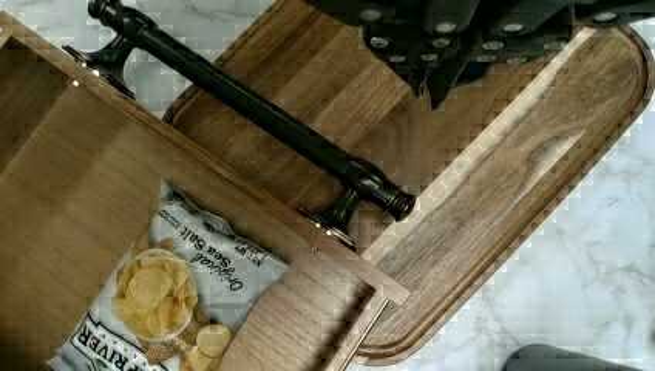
The estimated depth of the black bar handle at x=254, y=104 from the camera is 14.5in.
The estimated depth of the white crisp bag at x=178, y=294 from the camera is 13.9in.
The estimated depth of the spot at pixel x=244, y=183 from the camera is 13.3in.
The estimated depth of the spot at pixel x=459, y=194 from the camera is 16.6in.
